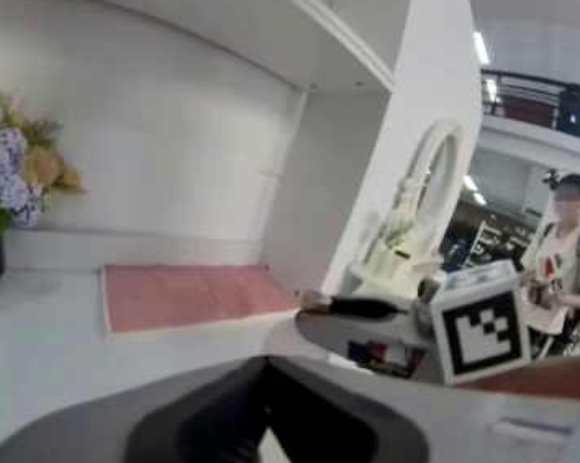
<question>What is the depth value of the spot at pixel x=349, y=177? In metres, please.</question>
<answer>Around 0.496 metres.</answer>
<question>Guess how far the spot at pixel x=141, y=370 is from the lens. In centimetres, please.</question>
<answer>About 26.1 centimetres.</answer>
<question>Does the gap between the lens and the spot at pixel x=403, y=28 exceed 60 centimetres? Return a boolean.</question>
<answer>false</answer>
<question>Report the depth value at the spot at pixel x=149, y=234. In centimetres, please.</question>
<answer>I'd say 47.3 centimetres.</answer>
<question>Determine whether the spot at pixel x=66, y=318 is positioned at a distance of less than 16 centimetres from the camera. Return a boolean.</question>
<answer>false</answer>
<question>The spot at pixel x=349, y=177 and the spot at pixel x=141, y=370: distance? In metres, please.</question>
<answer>0.488 metres</answer>
